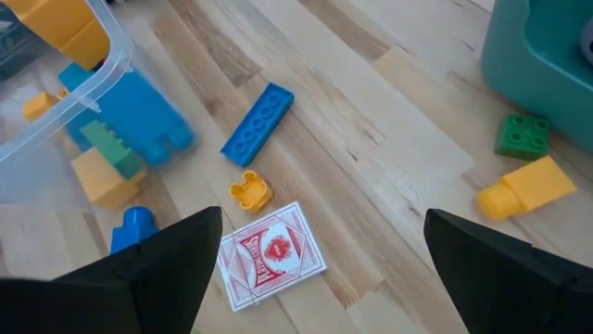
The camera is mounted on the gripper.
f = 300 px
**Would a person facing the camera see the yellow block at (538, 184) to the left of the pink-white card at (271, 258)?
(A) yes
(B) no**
(A) yes

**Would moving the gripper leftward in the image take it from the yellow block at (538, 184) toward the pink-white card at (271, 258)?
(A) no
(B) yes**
(B) yes

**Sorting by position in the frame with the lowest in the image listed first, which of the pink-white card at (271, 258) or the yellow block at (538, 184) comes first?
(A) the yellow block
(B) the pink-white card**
(B) the pink-white card

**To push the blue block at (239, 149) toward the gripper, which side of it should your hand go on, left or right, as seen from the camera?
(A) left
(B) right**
(A) left

